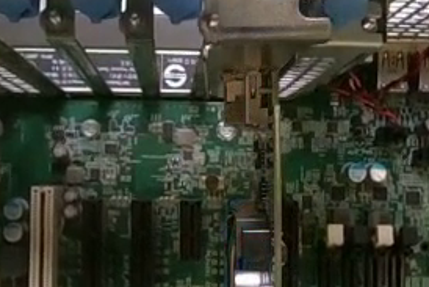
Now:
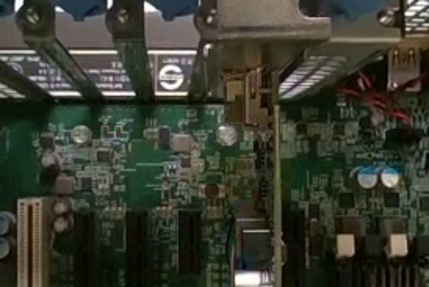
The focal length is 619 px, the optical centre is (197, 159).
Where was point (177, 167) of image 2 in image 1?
[180, 159]
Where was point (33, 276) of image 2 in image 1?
[44, 259]
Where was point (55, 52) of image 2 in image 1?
[73, 50]
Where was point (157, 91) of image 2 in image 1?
[162, 89]
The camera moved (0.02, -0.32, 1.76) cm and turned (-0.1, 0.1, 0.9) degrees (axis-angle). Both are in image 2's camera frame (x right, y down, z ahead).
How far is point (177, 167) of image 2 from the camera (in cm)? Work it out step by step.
In image 1: (180, 159)
Lens distortion: small
Without the rotation = (180, 159) rotated by (0.1, -0.1, -0.9) degrees = (179, 158)
Disparity in y = 158 − 167 = -9 px, too small to triangulate
Depth ≈ 25.1 cm
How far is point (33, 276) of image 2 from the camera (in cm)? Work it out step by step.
In image 1: (44, 259)
Lens distortion: small
Without the rotation = (44, 259) rotated by (0.1, -0.1, -0.9) degrees = (44, 260)
Disparity in y = 260 − 276 = -16 px
Pixels from centre = 260 − 159 = 101 px
Depth = (focal length × move down − pixels from centre × move ahead) ÷ disparity = (619 × (-0.32) − 101 × 1.76) ÷ (-16) = (-198.08 − 177.76) ÷ (-16) = -375.84 ÷ (-16) = 23.5 cm
